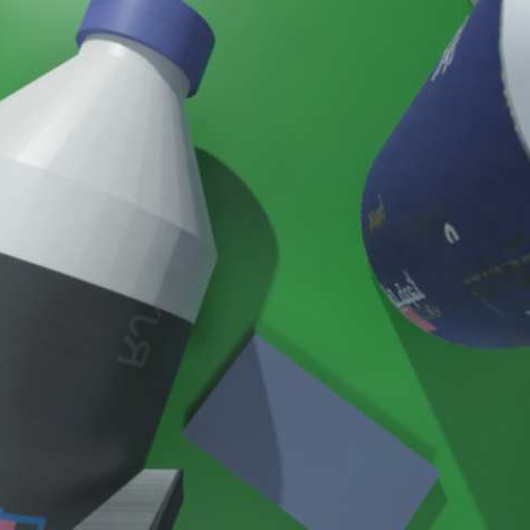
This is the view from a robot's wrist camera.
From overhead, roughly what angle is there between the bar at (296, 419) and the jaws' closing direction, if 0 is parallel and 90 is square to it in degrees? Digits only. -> 36
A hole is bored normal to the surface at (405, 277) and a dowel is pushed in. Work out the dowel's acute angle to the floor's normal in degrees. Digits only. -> 90
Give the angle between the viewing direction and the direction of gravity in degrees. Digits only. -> 9
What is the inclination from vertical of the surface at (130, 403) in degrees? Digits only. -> 33
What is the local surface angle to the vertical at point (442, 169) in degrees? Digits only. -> 0
